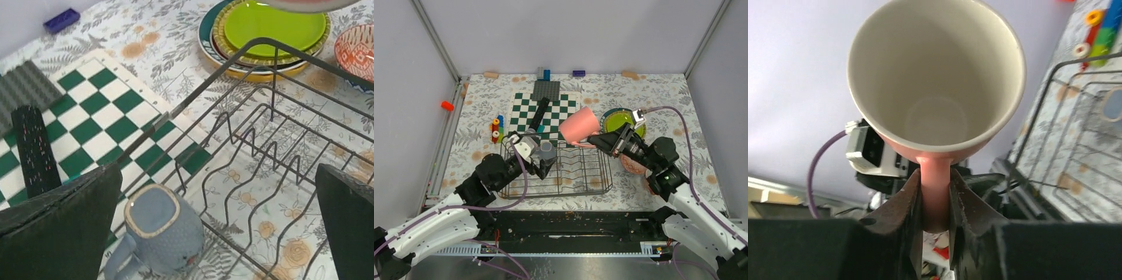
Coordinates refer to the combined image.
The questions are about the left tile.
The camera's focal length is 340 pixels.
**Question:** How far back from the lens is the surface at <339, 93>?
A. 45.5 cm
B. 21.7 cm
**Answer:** A

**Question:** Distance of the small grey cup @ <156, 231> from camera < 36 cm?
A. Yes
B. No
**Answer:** A

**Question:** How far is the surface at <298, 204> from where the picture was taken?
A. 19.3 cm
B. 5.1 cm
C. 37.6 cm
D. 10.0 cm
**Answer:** C

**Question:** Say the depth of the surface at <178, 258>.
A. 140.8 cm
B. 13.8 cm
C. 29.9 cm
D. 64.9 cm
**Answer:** C

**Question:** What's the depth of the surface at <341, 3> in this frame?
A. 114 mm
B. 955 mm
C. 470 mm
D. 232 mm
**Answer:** A

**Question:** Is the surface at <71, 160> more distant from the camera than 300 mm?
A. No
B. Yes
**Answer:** B

